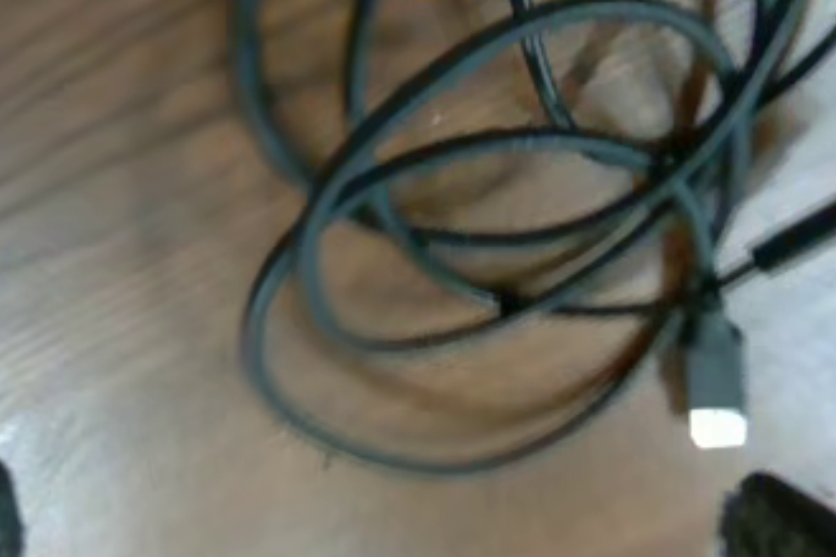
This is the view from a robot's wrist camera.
Looking at the image, is the small plug at (712, 344) situated on the gripper's left or right? Reply in plain English.
=> For the small plug at (712, 344), it's right.
How much more forward travel do the fingers need to be level with the small plug at (712, 344)? Reply in plain English.
=> 98 mm or so.
